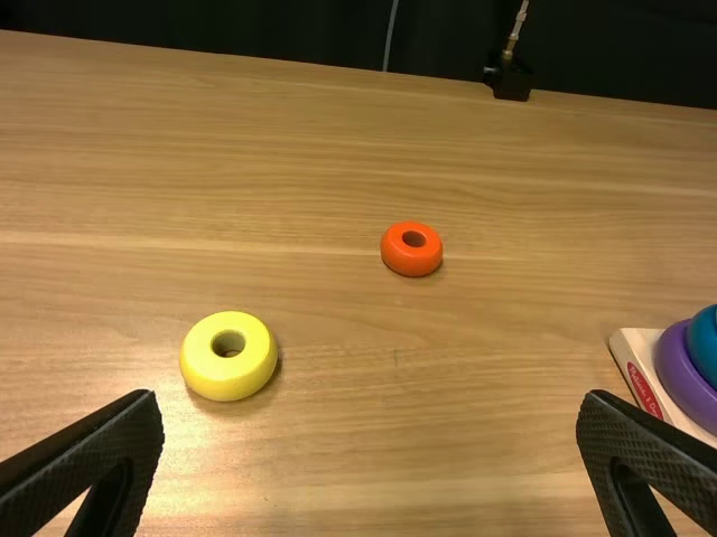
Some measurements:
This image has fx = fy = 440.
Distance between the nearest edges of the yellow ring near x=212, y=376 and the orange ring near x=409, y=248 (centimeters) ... 10.1
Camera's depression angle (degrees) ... 44
